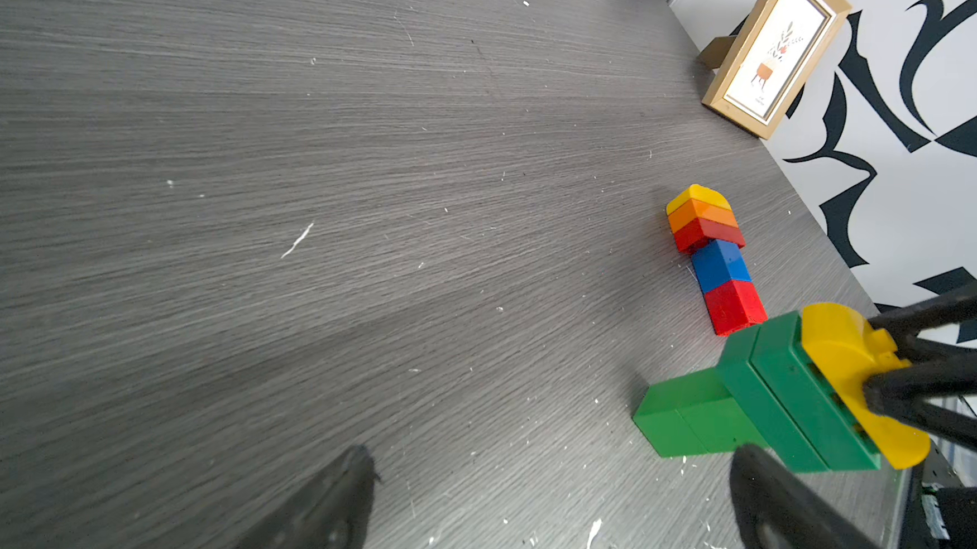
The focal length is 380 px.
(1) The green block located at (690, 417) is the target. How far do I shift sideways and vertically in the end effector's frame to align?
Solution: Right 3.2 inches, then down 3.3 inches.
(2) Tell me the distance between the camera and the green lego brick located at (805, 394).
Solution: ~6.5 inches.
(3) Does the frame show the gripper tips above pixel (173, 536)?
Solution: Yes.
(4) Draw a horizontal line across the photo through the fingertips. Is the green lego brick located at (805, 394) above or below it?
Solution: Above.
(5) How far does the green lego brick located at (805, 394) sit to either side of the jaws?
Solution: Right 4.5 inches.
